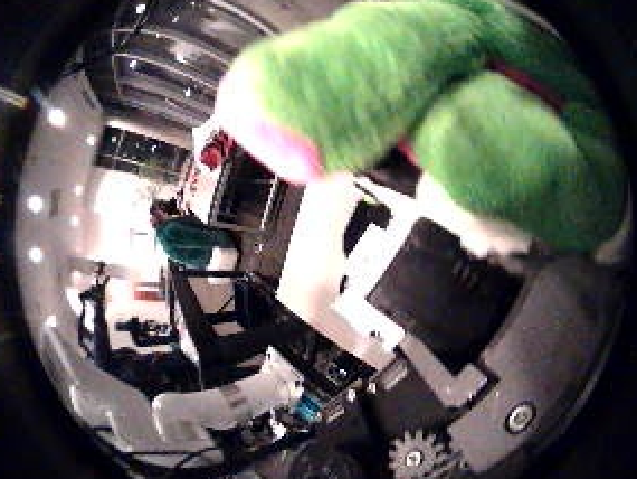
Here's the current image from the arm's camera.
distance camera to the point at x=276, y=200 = 67.7 inches
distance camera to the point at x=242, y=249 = 78.6 inches
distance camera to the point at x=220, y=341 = 19.2 inches
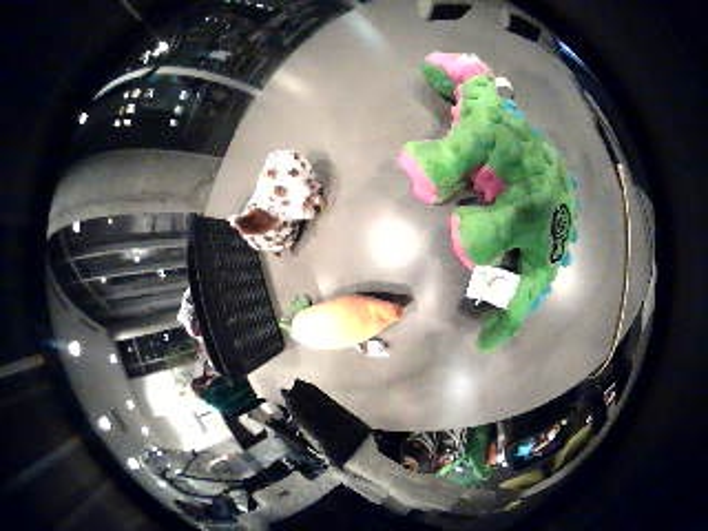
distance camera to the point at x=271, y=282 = 13.1 inches
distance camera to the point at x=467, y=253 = 3.7 inches
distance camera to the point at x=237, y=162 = 16.4 inches
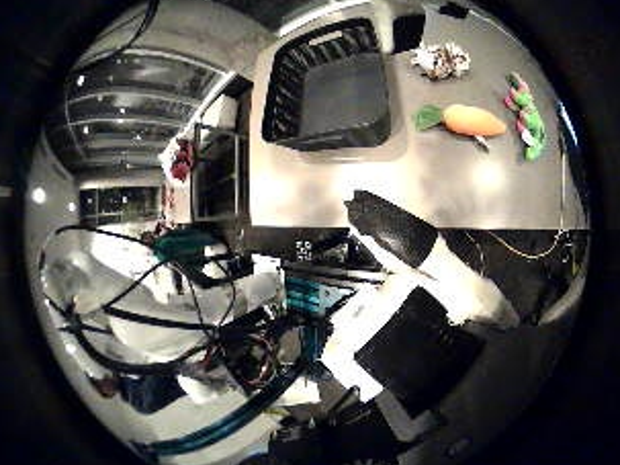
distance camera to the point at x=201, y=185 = 94.5 inches
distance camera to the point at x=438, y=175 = 10.1 inches
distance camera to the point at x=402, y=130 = 11.0 inches
